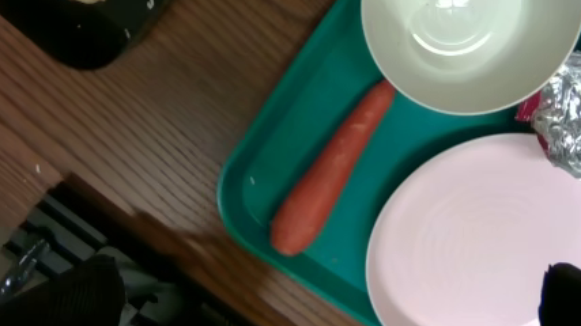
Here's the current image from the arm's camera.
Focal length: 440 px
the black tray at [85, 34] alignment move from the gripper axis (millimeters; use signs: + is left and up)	+158, +1
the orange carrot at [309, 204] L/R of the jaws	left
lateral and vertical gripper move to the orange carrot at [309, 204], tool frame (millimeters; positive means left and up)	+15, -97
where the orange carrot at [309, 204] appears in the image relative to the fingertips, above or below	above
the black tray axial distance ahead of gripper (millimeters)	205
